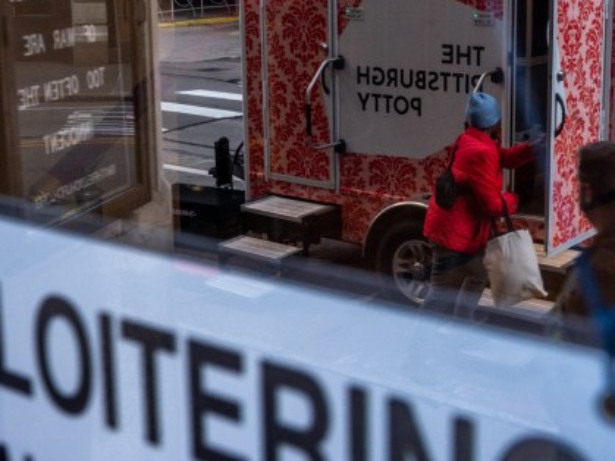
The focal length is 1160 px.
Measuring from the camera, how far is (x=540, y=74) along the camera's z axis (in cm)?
675

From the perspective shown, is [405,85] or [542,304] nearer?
[542,304]

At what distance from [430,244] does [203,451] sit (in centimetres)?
480

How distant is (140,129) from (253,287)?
2.01 meters

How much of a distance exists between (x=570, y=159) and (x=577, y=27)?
0.72m

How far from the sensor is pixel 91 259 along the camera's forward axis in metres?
1.55

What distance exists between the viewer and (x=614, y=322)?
2.18 meters

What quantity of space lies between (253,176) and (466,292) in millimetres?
2609

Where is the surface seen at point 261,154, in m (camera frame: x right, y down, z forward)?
(-0.31, -0.52, 7.89)

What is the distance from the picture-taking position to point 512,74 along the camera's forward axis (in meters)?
6.20

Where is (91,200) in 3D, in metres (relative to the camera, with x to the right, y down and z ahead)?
(-0.59, -0.08, 3.19)

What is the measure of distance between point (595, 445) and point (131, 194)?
97.4 inches

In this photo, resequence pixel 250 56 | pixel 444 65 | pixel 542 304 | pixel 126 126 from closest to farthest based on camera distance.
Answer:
1. pixel 126 126
2. pixel 542 304
3. pixel 444 65
4. pixel 250 56

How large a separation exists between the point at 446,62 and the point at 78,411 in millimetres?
5212

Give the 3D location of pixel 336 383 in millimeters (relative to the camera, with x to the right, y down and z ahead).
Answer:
(33, 171, 1302)

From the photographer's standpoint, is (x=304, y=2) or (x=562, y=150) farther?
(x=304, y=2)

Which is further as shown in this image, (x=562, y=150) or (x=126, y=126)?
(x=562, y=150)

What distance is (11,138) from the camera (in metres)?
2.38

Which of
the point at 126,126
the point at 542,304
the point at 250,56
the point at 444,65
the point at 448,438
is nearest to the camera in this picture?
the point at 448,438

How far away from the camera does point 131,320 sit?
1.50m

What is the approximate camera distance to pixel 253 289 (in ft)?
5.42

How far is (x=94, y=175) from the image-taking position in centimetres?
331

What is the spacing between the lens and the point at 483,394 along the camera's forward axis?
137 cm
